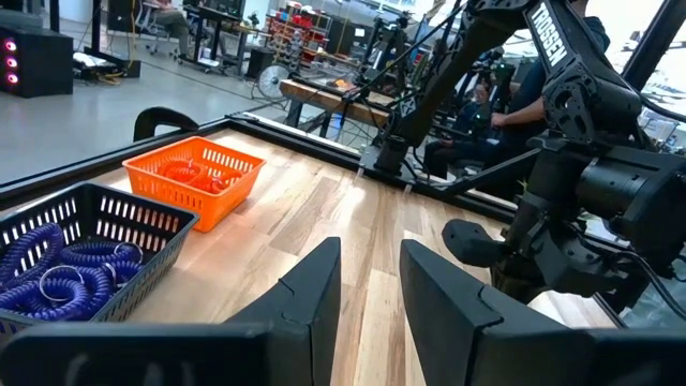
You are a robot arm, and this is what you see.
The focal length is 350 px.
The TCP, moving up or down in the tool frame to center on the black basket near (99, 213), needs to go 73 mm down.
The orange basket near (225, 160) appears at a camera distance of 506 mm.
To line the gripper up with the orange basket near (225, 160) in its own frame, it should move 187 mm left and 67 mm down.
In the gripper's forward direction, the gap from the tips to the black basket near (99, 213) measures 208 mm.
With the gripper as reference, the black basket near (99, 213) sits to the left.
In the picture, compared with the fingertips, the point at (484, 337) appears lower.
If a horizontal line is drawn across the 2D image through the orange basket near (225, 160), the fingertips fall below it.
